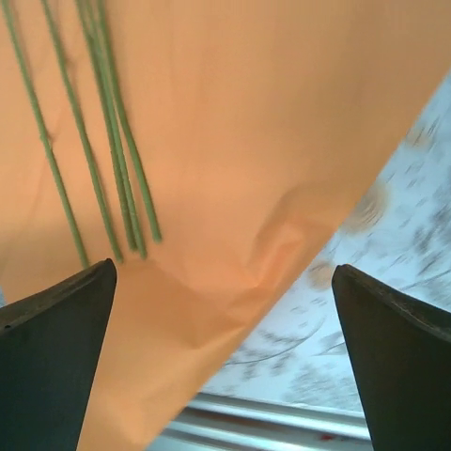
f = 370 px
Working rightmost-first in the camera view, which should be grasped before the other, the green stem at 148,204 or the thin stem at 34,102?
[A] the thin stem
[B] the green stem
[B] the green stem
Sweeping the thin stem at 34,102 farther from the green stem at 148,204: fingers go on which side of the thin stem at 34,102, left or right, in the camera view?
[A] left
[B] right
[B] right
